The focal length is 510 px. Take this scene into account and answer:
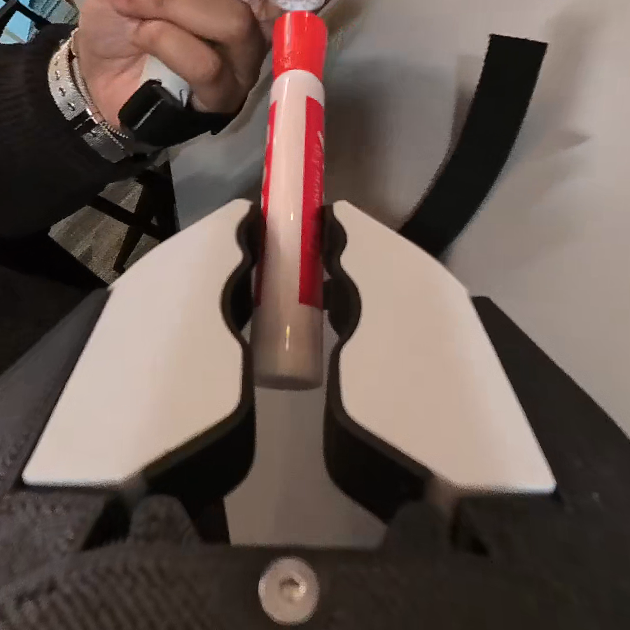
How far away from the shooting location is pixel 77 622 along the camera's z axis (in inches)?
2.05

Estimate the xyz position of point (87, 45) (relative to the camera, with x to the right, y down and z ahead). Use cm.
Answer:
(-11.1, -13.2, 22.6)

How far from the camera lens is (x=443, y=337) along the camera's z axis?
0.294 feet

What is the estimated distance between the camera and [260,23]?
0.21 m

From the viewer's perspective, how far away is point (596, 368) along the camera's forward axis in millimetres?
149

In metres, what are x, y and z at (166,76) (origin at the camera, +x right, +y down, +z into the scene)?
(-0.065, -0.104, 0.206)

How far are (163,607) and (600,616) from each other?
0.04 meters

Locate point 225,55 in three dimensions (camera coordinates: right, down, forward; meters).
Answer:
(-0.040, -0.114, 0.207)

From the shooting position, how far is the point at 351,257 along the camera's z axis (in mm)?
107

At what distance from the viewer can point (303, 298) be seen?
121 millimetres

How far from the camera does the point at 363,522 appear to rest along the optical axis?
178mm

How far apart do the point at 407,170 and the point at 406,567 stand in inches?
7.04

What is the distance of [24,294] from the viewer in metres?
0.31

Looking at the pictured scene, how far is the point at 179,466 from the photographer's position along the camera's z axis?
0.228 feet
